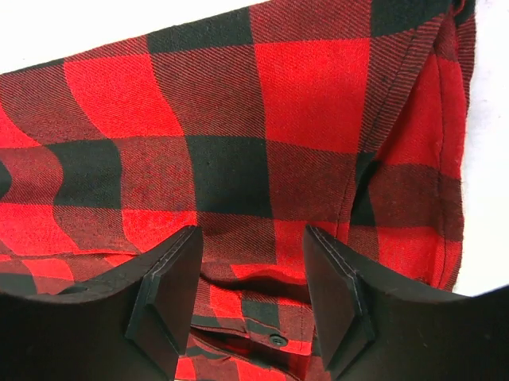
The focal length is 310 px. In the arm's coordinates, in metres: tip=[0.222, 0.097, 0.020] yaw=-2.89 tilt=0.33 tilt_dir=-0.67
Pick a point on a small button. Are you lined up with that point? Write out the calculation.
Small button: pixel (277, 340)
Spot straight below the gripper: (247, 226)
Error right in the image ≈ 0.020 m
Error up in the image ≈ -0.088 m
Image right, in the arm's axes = (cos(yaw), sin(yaw)) = (cos(-2.89), sin(-2.89)) = (-0.969, -0.249)
Image up, in the arm's axes = (-sin(yaw), cos(yaw)) = (0.249, -0.969)
Move = error right × image right + error up × image up = 0.020 × (-0.969, -0.249) + (-0.088) × (0.249, -0.969) = (-0.041, 0.080) m
Goal = tip + move = (0.222, 0.097) + (-0.041, 0.080) = (0.181, 0.177) m
Length of the move = √((-0.041)² + 0.080²) = 0.090 m
Lined up (within 0.02 m)? 0.090 ≥ 0.02, so no
